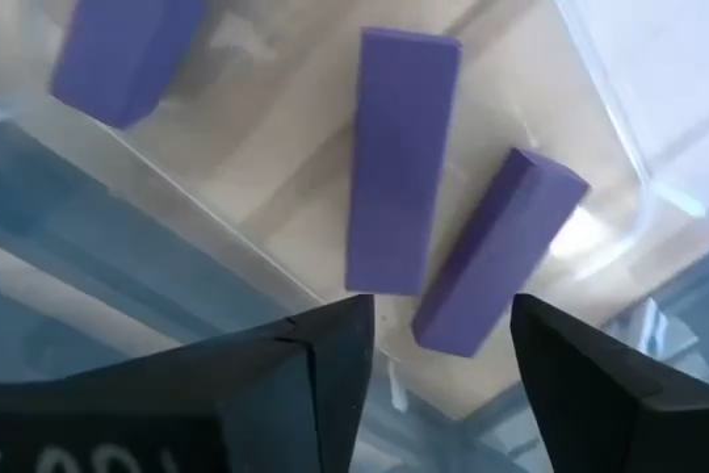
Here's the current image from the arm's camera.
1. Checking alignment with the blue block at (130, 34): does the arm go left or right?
Left
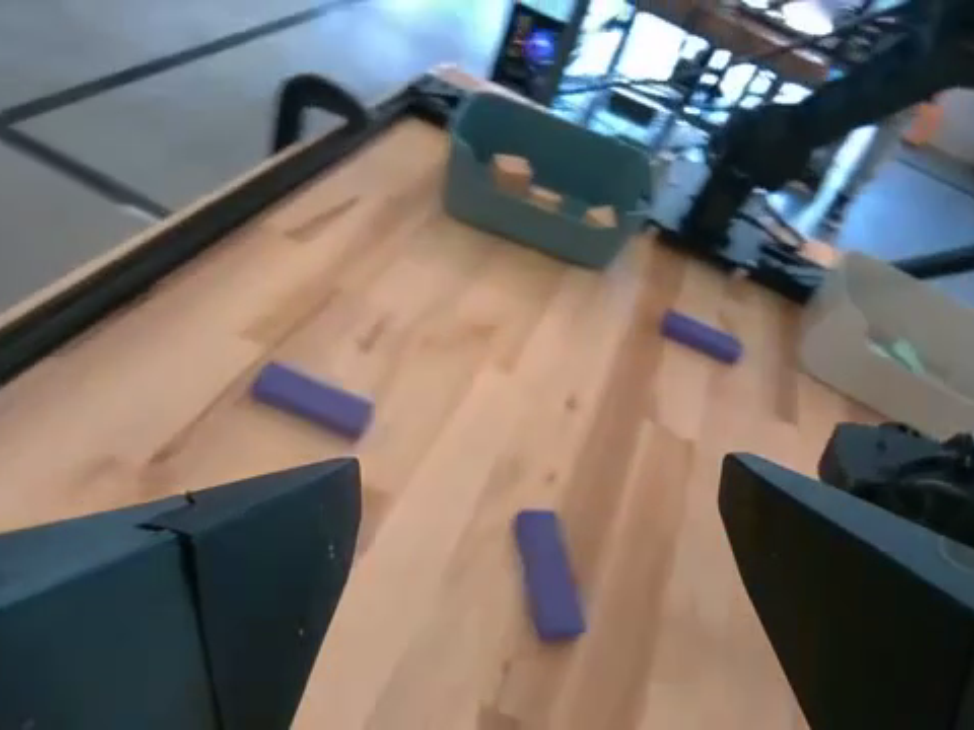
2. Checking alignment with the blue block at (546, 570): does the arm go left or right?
Right
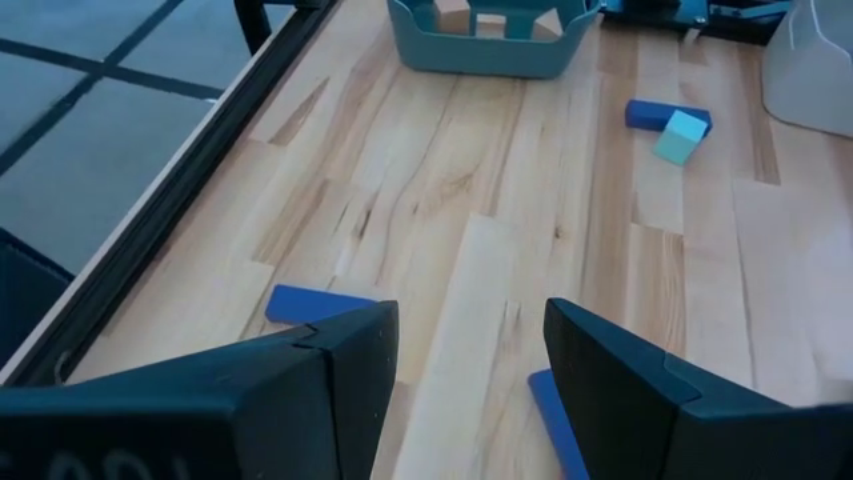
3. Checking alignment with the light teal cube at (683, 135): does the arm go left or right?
Right
